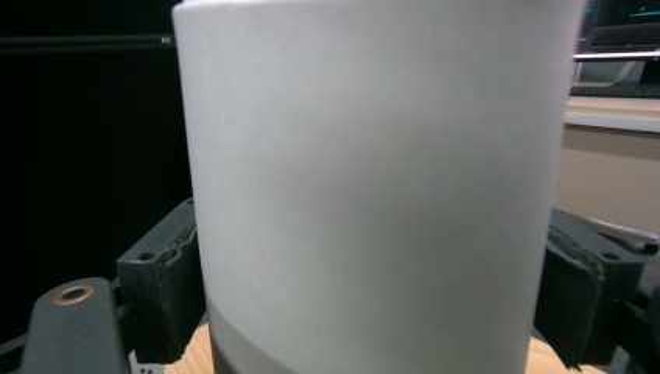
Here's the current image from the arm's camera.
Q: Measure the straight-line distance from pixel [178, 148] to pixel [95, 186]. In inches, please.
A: 11.5 in
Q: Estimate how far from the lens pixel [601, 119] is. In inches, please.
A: 44.5 in
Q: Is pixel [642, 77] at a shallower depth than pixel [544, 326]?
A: No
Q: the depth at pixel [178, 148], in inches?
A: 49.6 in
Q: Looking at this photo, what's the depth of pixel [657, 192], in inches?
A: 43.7 in
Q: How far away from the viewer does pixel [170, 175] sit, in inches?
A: 50.1 in
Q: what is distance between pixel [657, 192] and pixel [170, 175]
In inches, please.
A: 66.5 in
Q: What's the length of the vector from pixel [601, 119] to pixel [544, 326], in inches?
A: 54.6 in
